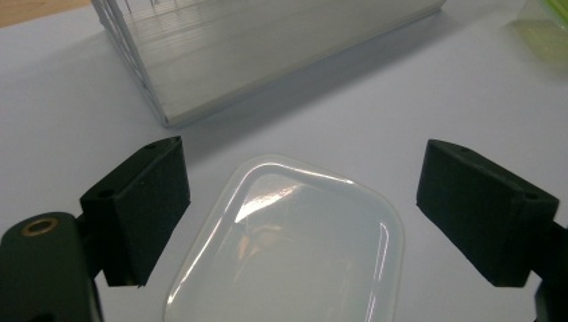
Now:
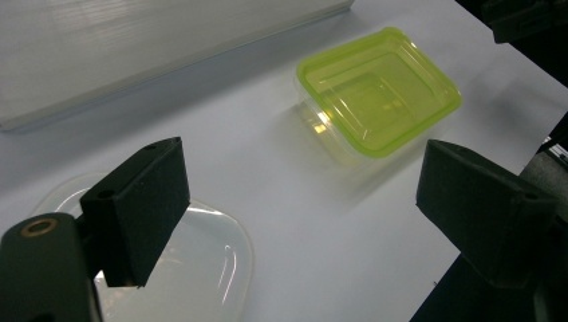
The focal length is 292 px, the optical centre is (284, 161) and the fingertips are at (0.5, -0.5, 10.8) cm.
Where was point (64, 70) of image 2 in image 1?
[206, 77]
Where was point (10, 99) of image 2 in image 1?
[172, 101]
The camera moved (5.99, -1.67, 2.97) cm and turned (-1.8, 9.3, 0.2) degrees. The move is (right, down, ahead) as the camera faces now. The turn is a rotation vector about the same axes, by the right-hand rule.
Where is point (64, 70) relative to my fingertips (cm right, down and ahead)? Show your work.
In image 1: (206, 77)
Lens distortion: small
Corrected for the turn = (206, 77) rotated by (1.8, -9.3, -0.2) degrees = (151, 62)
Parallax in x = 151 - 64 = 87 px
Pixels from centre = 151 - 284 = -133 px
Depth = (focal length * move right - pixels from centre * move ahead) / parallax = (292 * 5.99 - (-133) * 2.97) / 87 = (1749.08 - (-395.01)) / 87 = 2144.09 / 87 = 24.6 cm
Right of the camera ≈ -18.7 cm
Down from the camera ≈ -7.7 cm
From the fingertips = (right, down, depth) - fingertips = (-18.7, -7.7, 24.6) - (0.5, -0.5, 10.8) = (-19.2, -7.2, 13.8) cm
Between the fingers? no
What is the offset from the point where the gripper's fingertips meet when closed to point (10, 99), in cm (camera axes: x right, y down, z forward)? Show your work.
In image 1: (172, 101)
Lens distortion: small
Corrected for the turn = (172, 101) rotated by (1.8, -9.3, -0.2) degrees = (112, 87)
Parallax in x = 112 - 10 = 102 px
Pixels from centre = 112 - 284 = -172 px
Depth = (focal length * move right - pixels from centre * move ahead) / parallax = (292 * 5.99 - (-172) * 2.97) / 102 = (1749.08 - (-510.84)) / 102 = 2259.92 / 102 = 22.2 cm
Right of the camera ≈ -21.1 cm
Down from the camera ≈ -4.7 cm
From the fingertips = (right, down, depth) - fingertips = (-21.1, -4.7, 22.2) - (0.5, -0.5, 10.8) = (-21.6, -4.2, 11.4) cm
Between the fingers? no
